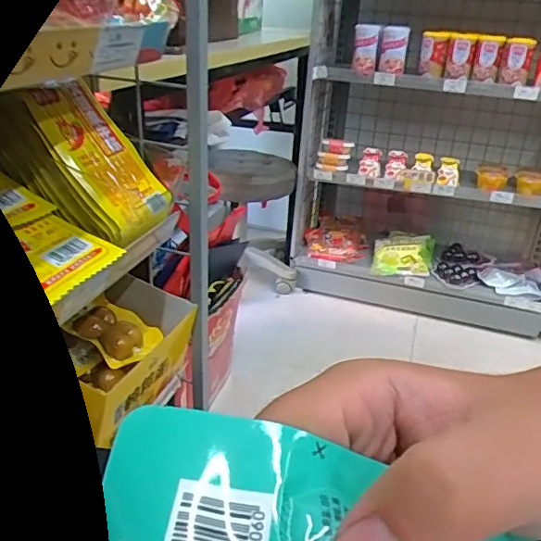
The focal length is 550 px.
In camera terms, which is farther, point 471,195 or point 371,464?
point 471,195

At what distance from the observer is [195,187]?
39.53 inches

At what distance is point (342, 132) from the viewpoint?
6.011 feet

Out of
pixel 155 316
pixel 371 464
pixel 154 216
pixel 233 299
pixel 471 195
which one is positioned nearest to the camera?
pixel 371 464

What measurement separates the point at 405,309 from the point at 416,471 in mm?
1536

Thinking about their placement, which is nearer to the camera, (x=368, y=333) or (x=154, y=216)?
(x=154, y=216)

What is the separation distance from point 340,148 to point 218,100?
0.48 meters

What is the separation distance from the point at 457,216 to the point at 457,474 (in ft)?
6.07

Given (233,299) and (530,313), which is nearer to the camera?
(233,299)

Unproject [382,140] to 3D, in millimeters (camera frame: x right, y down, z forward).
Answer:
(376, -438, 1836)

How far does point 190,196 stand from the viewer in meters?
1.01

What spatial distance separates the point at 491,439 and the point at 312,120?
165.0 centimetres

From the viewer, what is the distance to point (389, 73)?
4.691ft

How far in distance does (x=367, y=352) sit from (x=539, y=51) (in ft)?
2.87

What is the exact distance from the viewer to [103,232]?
404 mm

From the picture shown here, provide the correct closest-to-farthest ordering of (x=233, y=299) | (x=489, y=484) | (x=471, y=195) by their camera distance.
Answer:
(x=489, y=484) < (x=233, y=299) < (x=471, y=195)

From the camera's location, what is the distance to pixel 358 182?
154.4 cm

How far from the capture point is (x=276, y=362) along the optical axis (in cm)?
138.9

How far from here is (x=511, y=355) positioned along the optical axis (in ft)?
4.97

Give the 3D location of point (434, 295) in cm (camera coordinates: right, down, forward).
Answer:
(47.0, 7.3, 155.9)

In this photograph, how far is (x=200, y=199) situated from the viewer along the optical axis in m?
1.02

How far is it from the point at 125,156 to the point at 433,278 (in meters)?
1.28

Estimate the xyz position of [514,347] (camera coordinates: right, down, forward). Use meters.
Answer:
(0.679, 0.215, 1.516)
